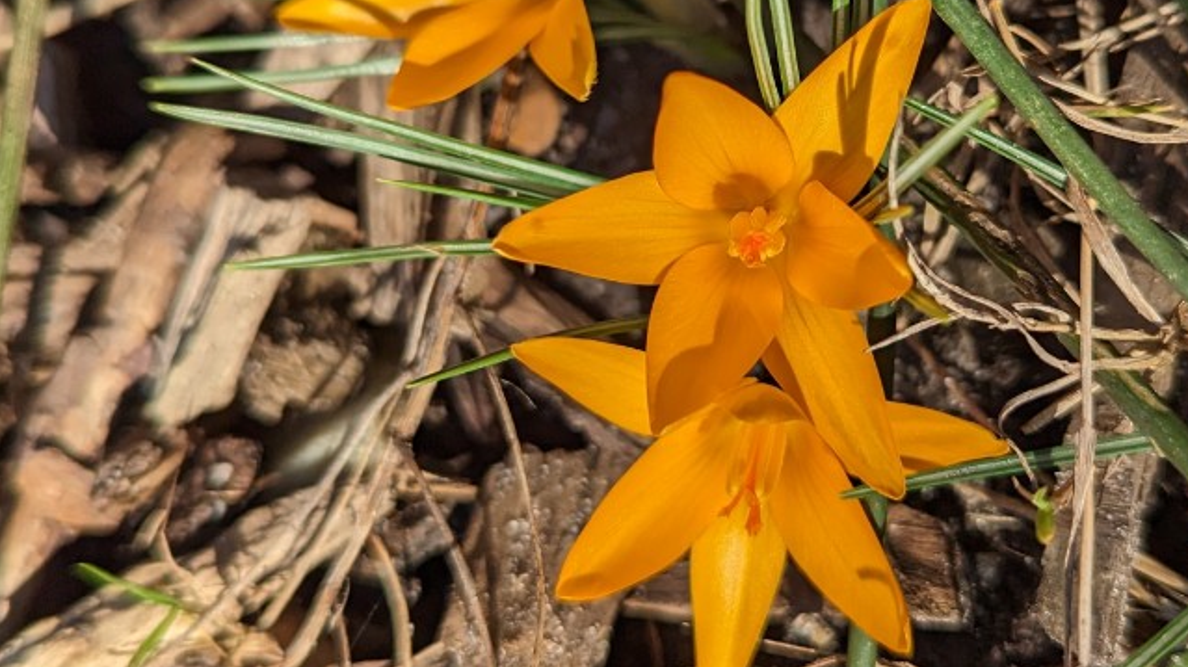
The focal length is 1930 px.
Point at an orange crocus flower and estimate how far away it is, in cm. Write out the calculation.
Pixel: (755, 240)
Opposite edges: (711, 400), (889, 8)
Span in the image = sqrt((889 - 711)^2 + (400 - 8)^2) = 431 px
Real span: about 5.3 cm
Distance from the camera = focal length * real span / span in the image = 1930 * 5.3 / 431 = 23.7 cm
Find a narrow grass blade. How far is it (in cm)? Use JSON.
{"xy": [1148, 649], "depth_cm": 25.2}
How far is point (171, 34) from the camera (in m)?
0.335
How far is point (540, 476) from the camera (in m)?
0.323
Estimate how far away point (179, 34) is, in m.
0.335
